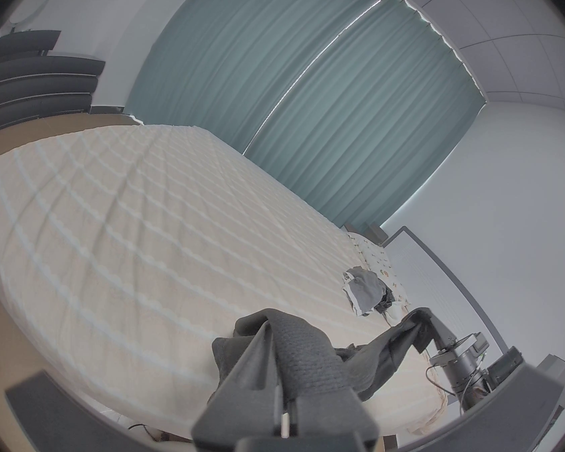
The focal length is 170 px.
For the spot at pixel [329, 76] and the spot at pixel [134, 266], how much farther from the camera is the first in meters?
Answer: 1.01
